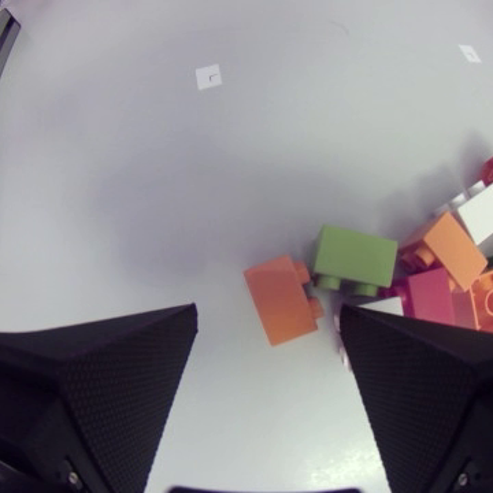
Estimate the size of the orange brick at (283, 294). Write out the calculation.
True size ~ 3.0 cm
Endpoints: (271, 261), (299, 335)
Size in pixels = sqrt((299 - 271)**2 + (335 - 261)**2) = 79 px
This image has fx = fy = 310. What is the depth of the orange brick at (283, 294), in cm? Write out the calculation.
Depth = focal length * true size / size in pixels = 310 * 3.0 / 79 = 11.8 cm
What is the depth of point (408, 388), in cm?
5.8
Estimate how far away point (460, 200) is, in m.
0.125
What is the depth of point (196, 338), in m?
0.143
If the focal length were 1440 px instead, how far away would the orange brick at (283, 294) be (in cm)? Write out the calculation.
Depth = focal length * true size / size in pixels = 1440 * 3.0 / 79 = 54.7 cm
